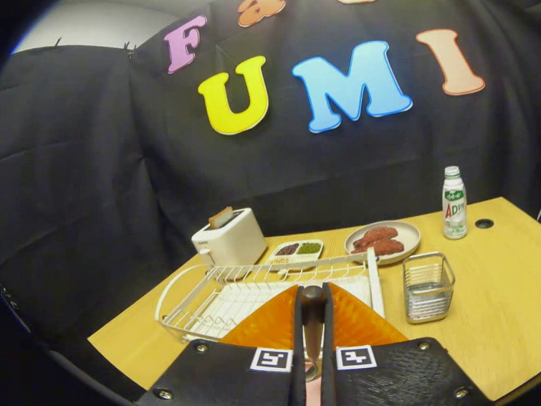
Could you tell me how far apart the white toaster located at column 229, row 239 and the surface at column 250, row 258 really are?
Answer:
11.1 centimetres
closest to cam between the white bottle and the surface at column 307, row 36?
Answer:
the white bottle
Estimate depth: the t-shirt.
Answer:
I can't spot any t-shirt.
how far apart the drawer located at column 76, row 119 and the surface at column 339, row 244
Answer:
I don't see any drawer in this image.
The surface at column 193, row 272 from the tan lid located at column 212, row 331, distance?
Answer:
No tan lid in view, so I can't say.
